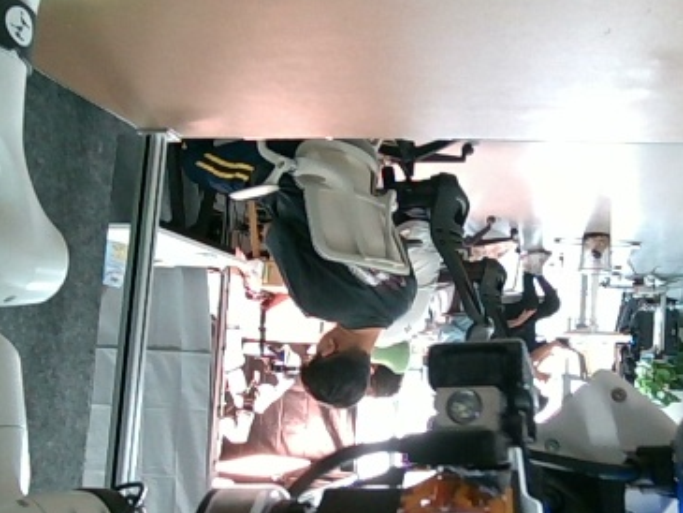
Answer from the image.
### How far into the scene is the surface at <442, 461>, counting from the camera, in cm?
19.5

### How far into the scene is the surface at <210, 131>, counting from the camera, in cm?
148.2

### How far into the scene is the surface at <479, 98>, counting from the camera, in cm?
118.1

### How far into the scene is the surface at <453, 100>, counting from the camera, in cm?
120.1

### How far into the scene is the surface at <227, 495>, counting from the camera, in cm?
15.4

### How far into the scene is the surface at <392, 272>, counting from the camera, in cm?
223.8

